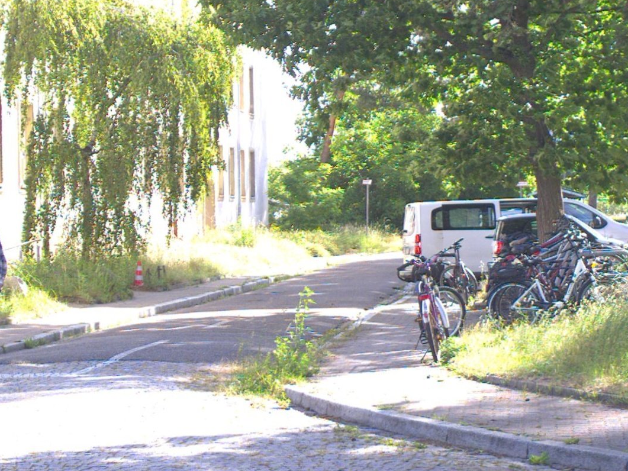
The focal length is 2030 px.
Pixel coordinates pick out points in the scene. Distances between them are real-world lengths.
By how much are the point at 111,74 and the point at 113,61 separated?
27 cm

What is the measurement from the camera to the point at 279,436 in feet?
47.7

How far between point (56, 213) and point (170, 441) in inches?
1147

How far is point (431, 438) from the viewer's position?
564 inches

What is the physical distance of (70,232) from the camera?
42.5 meters

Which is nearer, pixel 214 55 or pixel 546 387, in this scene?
pixel 546 387

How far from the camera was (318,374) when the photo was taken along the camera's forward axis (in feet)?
60.2

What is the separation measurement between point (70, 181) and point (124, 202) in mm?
1683

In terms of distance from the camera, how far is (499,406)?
1550 cm

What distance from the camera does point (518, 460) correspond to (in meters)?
13.2

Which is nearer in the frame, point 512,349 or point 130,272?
point 512,349

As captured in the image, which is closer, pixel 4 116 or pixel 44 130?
pixel 4 116

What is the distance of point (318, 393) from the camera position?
1701 cm

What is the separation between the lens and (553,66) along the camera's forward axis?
107ft

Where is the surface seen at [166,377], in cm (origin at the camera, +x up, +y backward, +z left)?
(-138, -1978, 144)

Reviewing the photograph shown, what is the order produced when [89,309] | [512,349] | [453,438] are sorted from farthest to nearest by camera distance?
[89,309] > [512,349] > [453,438]

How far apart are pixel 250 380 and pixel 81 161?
25.0m

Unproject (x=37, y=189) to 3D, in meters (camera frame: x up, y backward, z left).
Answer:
(1.04, -46.00, 6.28)

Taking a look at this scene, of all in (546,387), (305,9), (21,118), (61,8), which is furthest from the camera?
(21,118)

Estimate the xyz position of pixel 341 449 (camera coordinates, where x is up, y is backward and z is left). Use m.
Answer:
(-1.44, -13.71, -0.19)

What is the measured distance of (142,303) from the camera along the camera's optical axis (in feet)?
119

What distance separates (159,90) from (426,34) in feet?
35.2

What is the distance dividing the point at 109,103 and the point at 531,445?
99.7 feet
